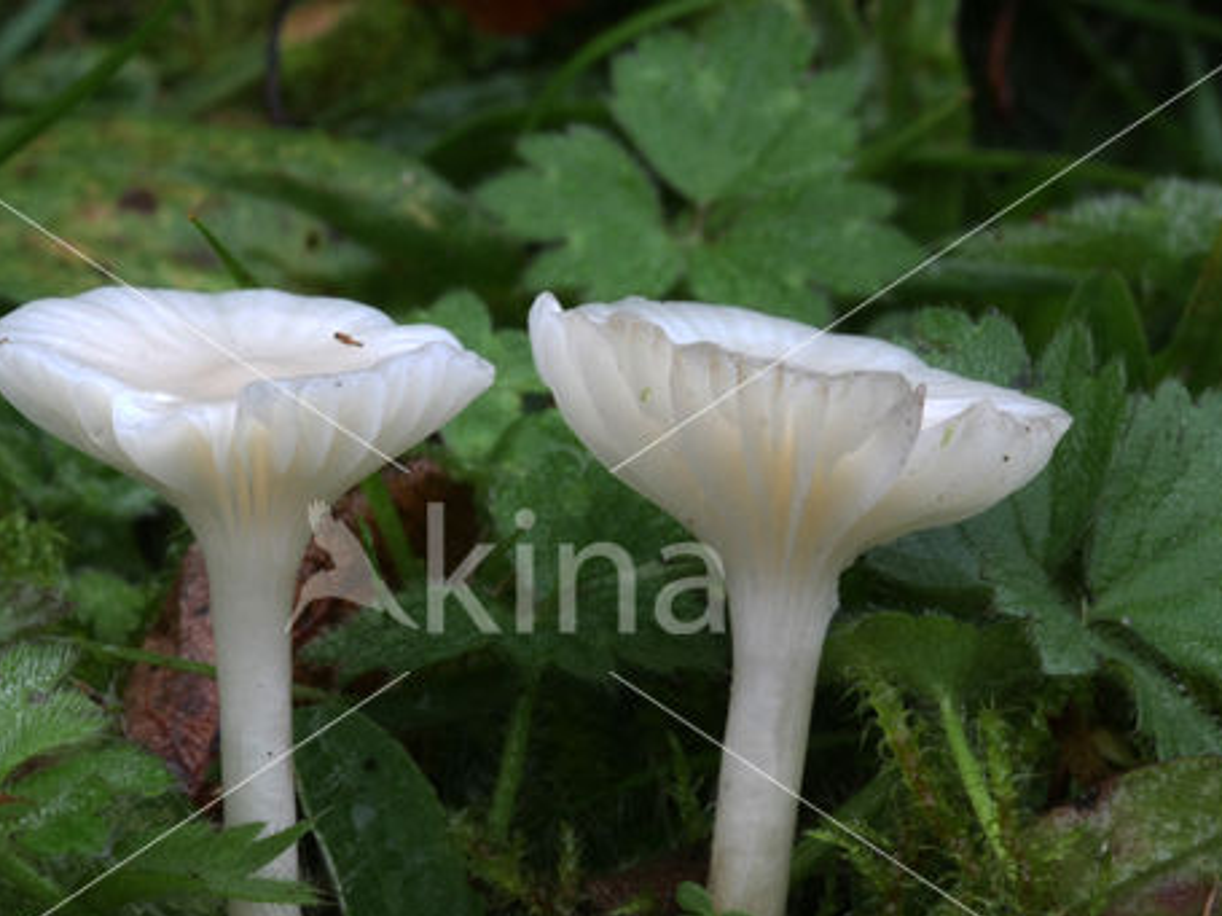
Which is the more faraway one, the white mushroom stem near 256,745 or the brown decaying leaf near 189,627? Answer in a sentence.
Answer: Of the white mushroom stem near 256,745 and the brown decaying leaf near 189,627, the one farther from the camera is the brown decaying leaf.
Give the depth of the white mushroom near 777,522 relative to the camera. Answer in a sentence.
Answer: The range from the camera to the white mushroom near 777,522 is 176 mm.
